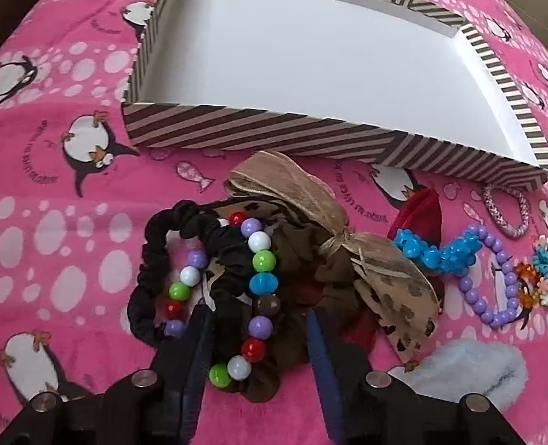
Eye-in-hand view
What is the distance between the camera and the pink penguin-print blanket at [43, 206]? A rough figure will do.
15 centimeters
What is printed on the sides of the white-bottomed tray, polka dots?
No, its sides have stripes.
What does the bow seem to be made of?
Thin, sheer fabric.
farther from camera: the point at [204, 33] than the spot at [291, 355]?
yes
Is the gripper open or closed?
The gripper is open, with a gap between its dark fingers.
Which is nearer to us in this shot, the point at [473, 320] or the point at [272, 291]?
the point at [272, 291]
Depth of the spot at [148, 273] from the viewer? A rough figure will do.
14 centimeters
